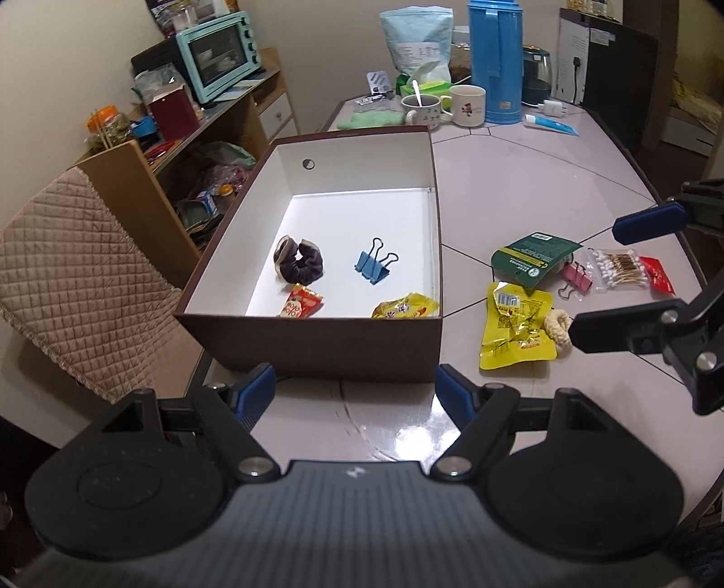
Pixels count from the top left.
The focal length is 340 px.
The scrunchie seen at (299, 265) is how far from the quilted chair cover seen at (77, 276)?
[1] 6103 millimeters
[2] 2902 millimeters
[3] 1380 millimeters
[4] 656 millimeters
4

I'd like the distance from the camera to pixel (385, 251).
[1] 49 millimeters
[2] 216 millimeters
[3] 453 millimeters
[4] 103 millimeters
3

Depth to the scrunchie seen at (299, 265), please.
[1] 854 millimeters
[2] 3351 millimeters
[3] 1692 millimeters
[4] 431 millimeters
4

Looking at this photo, what's the depth of the blue thermos seen at (496, 59)?
[1] 204 millimeters
[2] 334 millimeters
[3] 545 millimeters
3

Please estimate how far the blue thermos seen at (496, 59) lies from the pale table seen at (521, 181).
[1] 112 millimeters
[2] 298 millimeters
[3] 183 millimeters
2

What is the depth value of the pale table seen at (521, 181)?
[1] 1147 millimeters
[2] 517 millimeters
[3] 770 millimeters
[4] 347 millimeters
2

So which is further, the mint toaster oven seen at (216, 54) or the tissue box seen at (423, 86)?
[1] the tissue box
[2] the mint toaster oven
2

